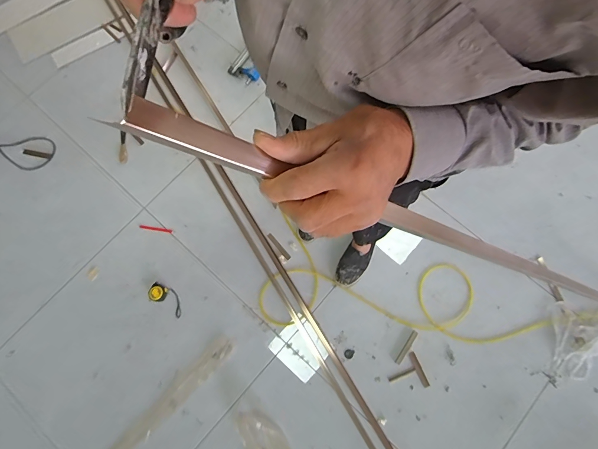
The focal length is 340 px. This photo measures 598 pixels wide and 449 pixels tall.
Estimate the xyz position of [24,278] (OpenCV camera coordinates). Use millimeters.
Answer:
(-1060, 210, 1399)

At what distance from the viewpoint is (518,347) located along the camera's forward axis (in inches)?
48.18

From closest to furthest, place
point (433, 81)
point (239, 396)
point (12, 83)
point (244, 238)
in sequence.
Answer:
point (433, 81)
point (239, 396)
point (244, 238)
point (12, 83)

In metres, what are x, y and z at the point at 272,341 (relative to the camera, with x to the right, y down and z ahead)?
(-0.093, 0.428, 1.265)

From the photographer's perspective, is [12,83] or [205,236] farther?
[12,83]

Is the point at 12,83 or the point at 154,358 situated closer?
the point at 154,358

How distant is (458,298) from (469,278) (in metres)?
0.098

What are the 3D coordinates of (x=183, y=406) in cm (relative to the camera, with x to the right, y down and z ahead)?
(-39.8, 63.6, 122.8)

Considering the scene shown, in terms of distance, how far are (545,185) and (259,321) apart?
129.4 cm

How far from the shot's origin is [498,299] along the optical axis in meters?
1.276

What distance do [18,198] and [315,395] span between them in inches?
56.19

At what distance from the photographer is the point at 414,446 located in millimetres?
1126

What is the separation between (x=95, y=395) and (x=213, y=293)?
53.1 cm

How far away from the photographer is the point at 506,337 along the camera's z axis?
1.242 m

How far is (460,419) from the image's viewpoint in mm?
1121

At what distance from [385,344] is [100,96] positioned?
162.0 centimetres

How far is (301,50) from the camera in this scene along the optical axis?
0.289m

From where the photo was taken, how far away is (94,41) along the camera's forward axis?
5.411 ft

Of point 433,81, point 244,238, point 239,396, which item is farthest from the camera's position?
point 244,238

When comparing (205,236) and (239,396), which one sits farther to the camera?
(205,236)

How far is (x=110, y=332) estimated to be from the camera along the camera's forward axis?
51.85 inches

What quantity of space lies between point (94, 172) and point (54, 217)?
9.19 inches

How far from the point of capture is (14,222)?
1466 mm
